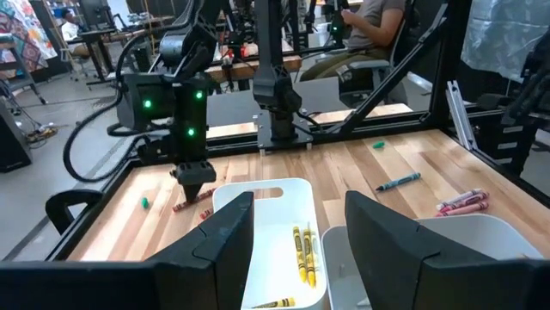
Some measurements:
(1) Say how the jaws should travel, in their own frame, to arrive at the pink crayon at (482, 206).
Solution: Move 29.8 cm right, 15.5 cm down and 26.9 cm forward.
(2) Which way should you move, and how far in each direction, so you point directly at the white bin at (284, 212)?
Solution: Jog 0.0 cm left and 16.5 cm down.
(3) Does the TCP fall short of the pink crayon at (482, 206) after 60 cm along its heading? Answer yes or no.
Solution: no
